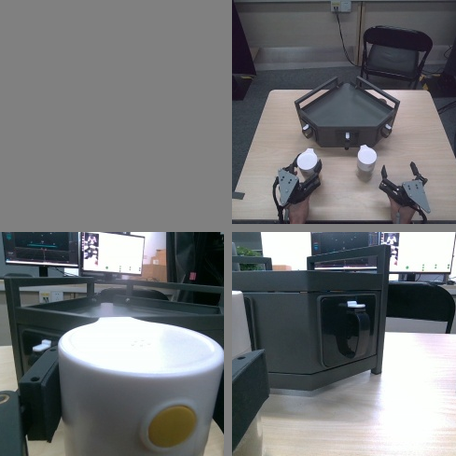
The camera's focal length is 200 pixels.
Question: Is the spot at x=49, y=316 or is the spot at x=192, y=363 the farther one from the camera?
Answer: The spot at x=49, y=316.

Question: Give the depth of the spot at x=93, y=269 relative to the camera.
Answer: 72.9 in.

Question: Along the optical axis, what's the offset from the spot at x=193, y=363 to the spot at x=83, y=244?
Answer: 66.7 in.

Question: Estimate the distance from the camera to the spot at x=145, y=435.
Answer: 2.3 in.

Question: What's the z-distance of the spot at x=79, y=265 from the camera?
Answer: 71.3 in.

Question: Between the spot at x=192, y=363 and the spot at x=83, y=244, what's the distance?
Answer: 75.9 in.

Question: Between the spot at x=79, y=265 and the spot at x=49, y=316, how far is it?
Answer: 68.3 in.

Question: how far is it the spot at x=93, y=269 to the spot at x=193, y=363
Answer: 75.8 in.

